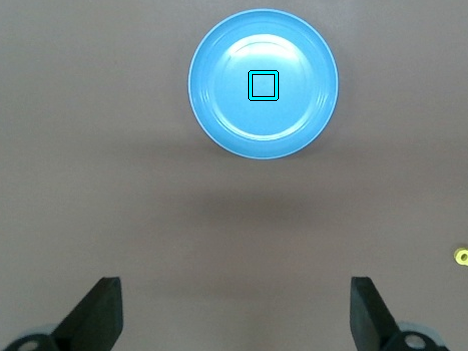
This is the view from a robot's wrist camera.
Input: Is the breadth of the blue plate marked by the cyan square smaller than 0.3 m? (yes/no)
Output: Yes
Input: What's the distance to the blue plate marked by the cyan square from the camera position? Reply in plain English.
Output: It's roughly 0.529 m from the lens.
